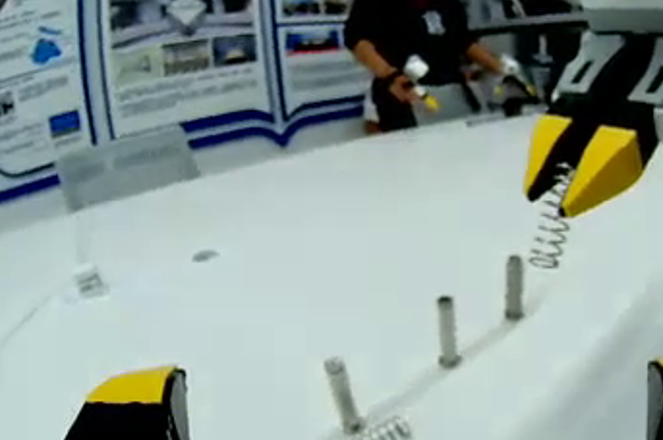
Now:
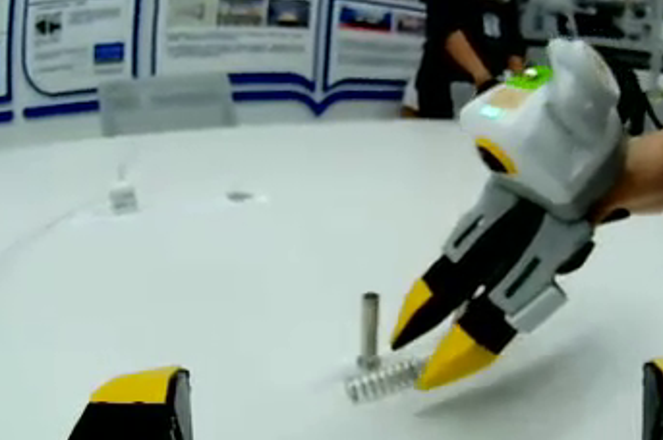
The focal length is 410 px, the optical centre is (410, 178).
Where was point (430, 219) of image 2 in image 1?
[402, 242]
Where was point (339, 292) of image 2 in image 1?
[314, 348]
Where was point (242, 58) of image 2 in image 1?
[197, 104]
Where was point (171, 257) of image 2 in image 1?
[141, 337]
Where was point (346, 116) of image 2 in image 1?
[310, 143]
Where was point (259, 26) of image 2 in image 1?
[208, 68]
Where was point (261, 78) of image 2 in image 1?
[219, 120]
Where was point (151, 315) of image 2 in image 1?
hidden
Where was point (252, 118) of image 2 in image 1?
[215, 164]
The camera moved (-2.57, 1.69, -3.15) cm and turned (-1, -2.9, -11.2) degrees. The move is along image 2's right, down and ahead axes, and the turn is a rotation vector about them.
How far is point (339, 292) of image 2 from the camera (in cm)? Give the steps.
In image 1: (314, 348)
Lens distortion: too large to triangulate
Estimated depth ≈ 35.3 cm
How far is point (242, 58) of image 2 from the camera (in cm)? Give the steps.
In image 1: (197, 104)
Lens distortion: too large to triangulate
Estimated depth ≈ 206.6 cm
